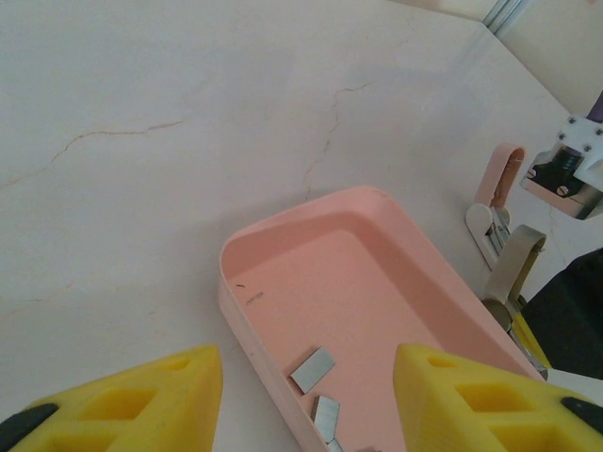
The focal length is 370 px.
**How far off is pixel 147,382 from whoever took this picture, in centimetres?**
7.1

**camera to the pink tray @ 301,208 distance pls
Measure in centimetres.**
21.9

**I want to know how far pixel 137,379 is from the camera. Measure in centimetres.**
7.3

**In terms of depth, which comes first from the camera: pixel 437,26 or pixel 71,80?**
pixel 71,80

**Camera-wise, pixel 323,367 or pixel 242,160, which is closer?**
pixel 323,367

**Please report the distance between the lens and pixel 271,409. Measure in centimetres.**
18.7

**In the actual world, the pink tray @ 301,208 is how far from pixel 323,367, in centimetres?**
9.1

